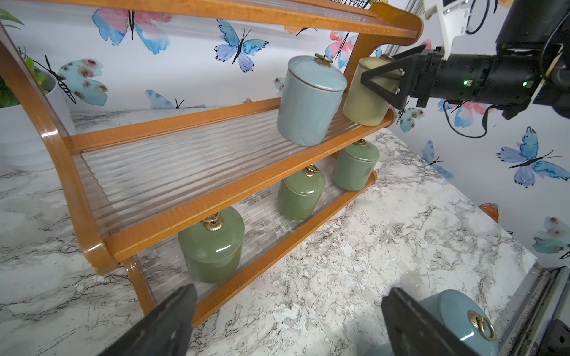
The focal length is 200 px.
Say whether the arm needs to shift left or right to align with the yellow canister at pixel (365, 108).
right
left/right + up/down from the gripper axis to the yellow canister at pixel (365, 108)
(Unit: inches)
5.3 inches to the right, then 1.5 inches up
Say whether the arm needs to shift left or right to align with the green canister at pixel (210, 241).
left
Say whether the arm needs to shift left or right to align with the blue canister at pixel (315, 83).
right
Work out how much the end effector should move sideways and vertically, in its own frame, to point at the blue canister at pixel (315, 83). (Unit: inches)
1.3 inches to the right, then 3.1 inches up
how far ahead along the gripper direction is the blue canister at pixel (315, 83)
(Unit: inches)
about 7.4 inches
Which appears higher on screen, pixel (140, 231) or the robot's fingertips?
pixel (140, 231)
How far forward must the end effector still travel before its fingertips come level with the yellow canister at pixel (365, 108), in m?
about 0.298 meters
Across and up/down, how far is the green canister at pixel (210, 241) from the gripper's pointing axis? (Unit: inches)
3.3 inches to the left, then 2.7 inches down
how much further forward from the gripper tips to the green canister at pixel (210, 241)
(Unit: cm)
about 10.7 centimeters
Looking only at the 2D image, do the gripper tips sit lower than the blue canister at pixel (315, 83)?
yes
